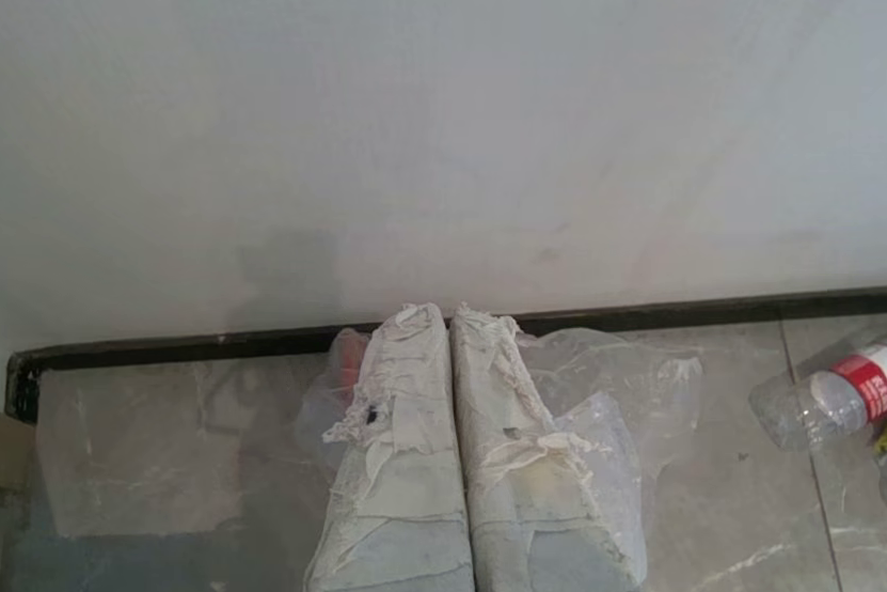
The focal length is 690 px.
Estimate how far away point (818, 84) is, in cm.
38.9
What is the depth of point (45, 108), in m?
0.384
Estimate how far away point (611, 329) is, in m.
0.745
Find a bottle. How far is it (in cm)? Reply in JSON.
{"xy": [812, 411], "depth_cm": 66.2}
